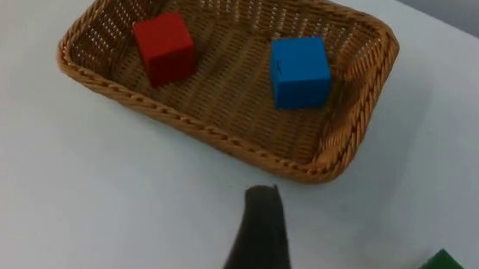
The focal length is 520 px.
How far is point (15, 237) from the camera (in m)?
0.46
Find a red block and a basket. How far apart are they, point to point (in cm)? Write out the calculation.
Red block: at (163, 38), depth ≈ 51.0 cm
Basket: at (234, 12), depth ≈ 57.6 cm
Gap across the image ≈ 7.9 cm
Depth gap = 57.6 - 51.0 = 6.6 cm
Distance = sqrt(gap across the image^2 + depth gap^2) = sqrt(7.9^2 + 6.6^2) = 10.3 cm
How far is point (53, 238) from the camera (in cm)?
46.1
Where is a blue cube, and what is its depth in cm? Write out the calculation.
Position in the image: (298, 65)
Edge pixels: (298, 38), (302, 106)
Size in the image = sqrt((302 - 298)^2 + (106 - 38)^2) = 68 px
Real size ≈ 6.7 cm
Distance from the camera = focal length * real size / size in the image = 520 * 6.7 / 68 = 51.2 cm
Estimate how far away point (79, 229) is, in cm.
46.5
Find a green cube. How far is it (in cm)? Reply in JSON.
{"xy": [444, 259], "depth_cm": 40.0}
